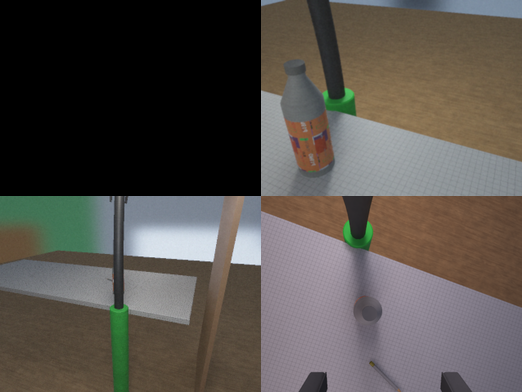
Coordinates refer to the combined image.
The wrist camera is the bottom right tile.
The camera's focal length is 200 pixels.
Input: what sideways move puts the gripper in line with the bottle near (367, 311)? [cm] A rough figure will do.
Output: 2 cm left, approximately.
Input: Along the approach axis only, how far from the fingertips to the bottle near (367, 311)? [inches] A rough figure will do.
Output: 11 in from the fingertips.
